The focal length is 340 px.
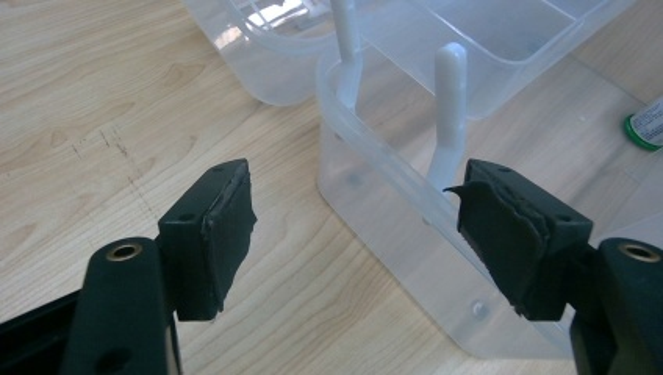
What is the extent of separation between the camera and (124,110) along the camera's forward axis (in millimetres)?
267

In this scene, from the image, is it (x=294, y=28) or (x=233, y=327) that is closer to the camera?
(x=233, y=327)

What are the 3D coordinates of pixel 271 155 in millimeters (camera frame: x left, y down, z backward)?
(46, -25, -259)

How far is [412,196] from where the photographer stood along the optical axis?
5.63 inches

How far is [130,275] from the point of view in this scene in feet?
0.209

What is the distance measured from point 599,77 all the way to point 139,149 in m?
0.424

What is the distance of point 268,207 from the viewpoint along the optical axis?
0.785ft

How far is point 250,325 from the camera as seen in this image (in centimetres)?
20.3

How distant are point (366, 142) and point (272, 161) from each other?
122 millimetres

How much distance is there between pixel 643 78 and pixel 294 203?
0.374m

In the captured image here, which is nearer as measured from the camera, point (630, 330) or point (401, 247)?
point (630, 330)

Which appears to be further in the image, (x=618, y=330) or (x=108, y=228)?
(x=108, y=228)

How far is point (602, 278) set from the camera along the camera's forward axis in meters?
0.063

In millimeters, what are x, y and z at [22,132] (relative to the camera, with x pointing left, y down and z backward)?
(230, -42, -251)

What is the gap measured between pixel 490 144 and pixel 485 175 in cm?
21.0

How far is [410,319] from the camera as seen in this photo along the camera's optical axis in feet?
0.695

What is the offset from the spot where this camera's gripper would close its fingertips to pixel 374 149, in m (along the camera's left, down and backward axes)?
(-0.014, -0.012, -0.040)

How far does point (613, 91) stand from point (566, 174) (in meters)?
0.125

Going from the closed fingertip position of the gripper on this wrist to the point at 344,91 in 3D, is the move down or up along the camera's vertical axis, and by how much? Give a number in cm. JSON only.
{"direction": "up", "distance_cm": 4.0}

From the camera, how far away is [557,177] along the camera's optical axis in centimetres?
27.2

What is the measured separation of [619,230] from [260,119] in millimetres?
290

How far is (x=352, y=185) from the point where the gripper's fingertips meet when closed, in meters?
0.095

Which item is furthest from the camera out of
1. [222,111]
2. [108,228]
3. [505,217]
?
[222,111]

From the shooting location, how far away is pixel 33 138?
0.817 ft

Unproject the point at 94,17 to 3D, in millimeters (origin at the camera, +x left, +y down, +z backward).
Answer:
(219, -157, -311)

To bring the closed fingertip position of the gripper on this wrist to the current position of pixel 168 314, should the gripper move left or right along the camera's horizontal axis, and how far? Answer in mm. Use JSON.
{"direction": "left", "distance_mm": 33}

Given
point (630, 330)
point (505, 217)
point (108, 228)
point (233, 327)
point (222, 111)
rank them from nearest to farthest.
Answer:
point (630, 330) < point (505, 217) < point (233, 327) < point (108, 228) < point (222, 111)
